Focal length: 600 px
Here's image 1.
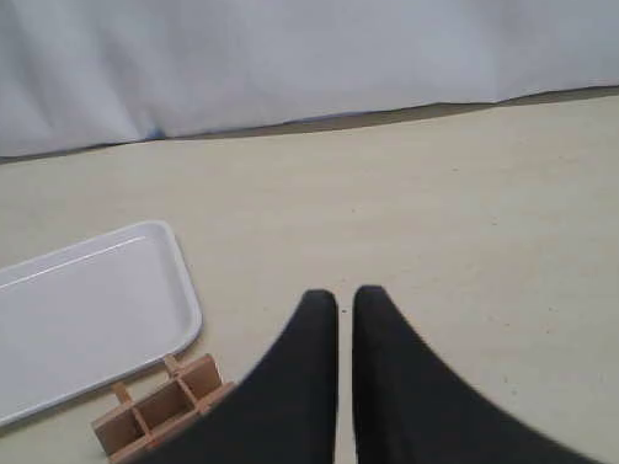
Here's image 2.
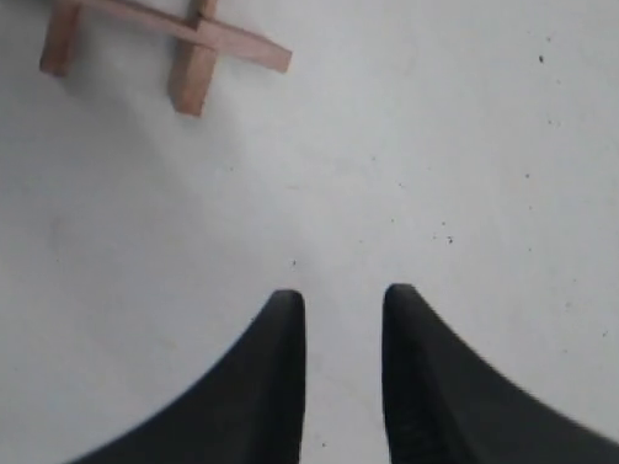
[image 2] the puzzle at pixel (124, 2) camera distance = 6.1 inches
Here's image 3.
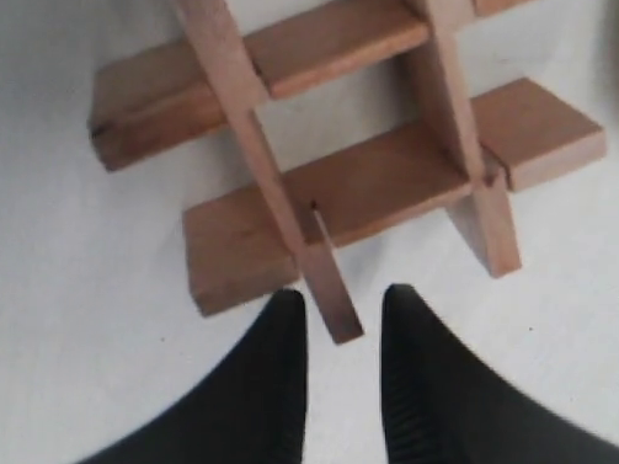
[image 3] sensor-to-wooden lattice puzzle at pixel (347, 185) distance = 4.6 inches
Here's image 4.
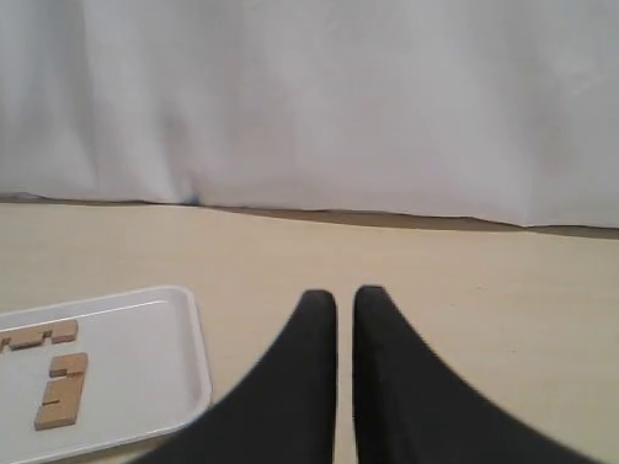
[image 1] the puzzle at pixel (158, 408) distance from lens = 14.7 inches
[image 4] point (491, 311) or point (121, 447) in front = point (121, 447)
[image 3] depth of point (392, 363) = 4.0 inches
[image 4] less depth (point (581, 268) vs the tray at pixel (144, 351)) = the tray at pixel (144, 351)
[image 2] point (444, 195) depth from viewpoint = 8.7 inches
